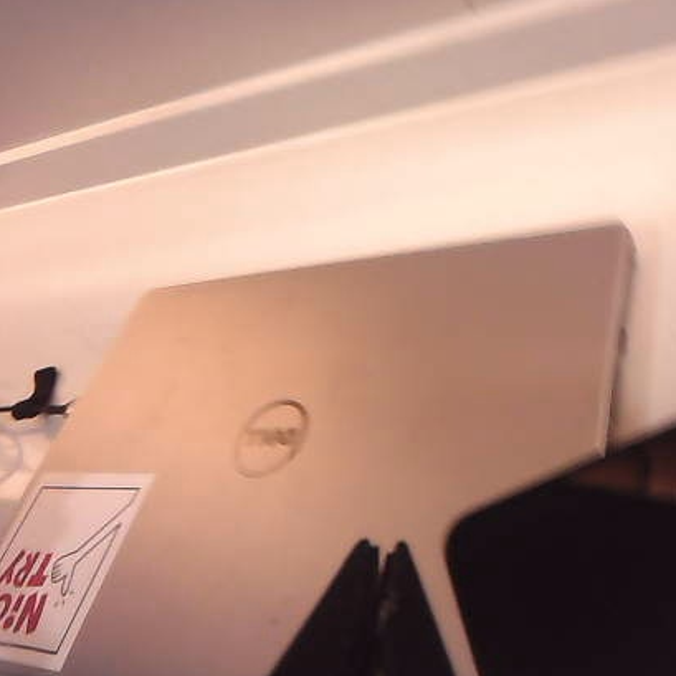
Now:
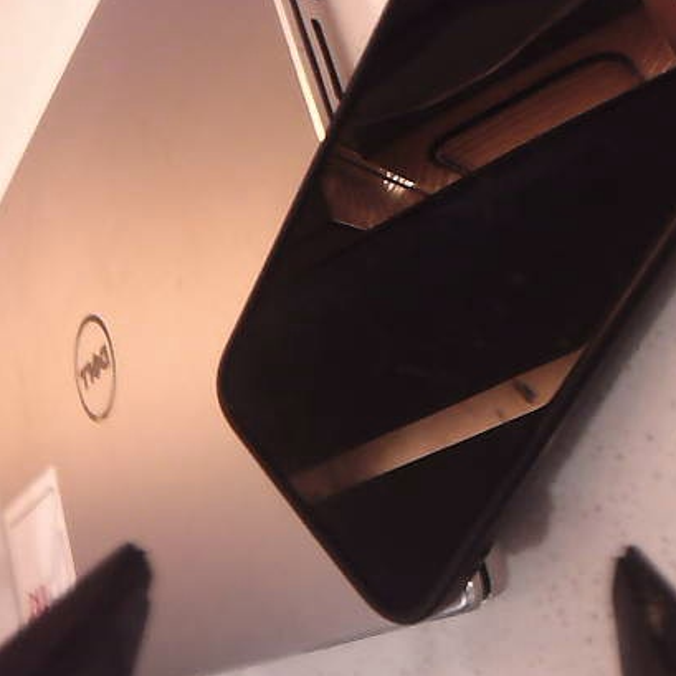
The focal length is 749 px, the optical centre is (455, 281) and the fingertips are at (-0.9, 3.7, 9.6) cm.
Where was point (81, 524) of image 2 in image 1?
[154, 534]
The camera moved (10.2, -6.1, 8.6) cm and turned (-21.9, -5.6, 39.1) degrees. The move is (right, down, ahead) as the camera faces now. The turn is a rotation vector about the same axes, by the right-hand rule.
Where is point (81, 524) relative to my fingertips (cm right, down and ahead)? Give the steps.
Match in image 1: (154, 534)
Lens distortion: small
Without the rotation = (154, 534) rotated by (21.9, 5.6, -39.1) degrees = (365, 351)
Parallax in x = 365 - 81 = 284 px
Pixels from centre = 365 - 455 = -90 px
Depth = (focal length * move right - pixels from centre * move ahead) / parallax = (749 * 10.2 - (-90) * 8.6) / 284 = (7639.8 - (-774)) / 284 = 8413.8 / 284 = 29.6 cm
Right of the camera = (x - centre x) * depth / focal length = (81 - 455) * 29.6 / 749 = -14.8 cm
Down from the camera = (y - centre y) * depth / focal length = (524 - 281) * 29.6 / 749 = 9.6 cm
From the fingertips = (right, down, depth) - fingertips = (-14.8, 9.6, 29.6) - (-0.9, 3.7, 9.6) = (-13.9, 5.9, 20.0) cm
Would the fingertips close on that exact spot? no
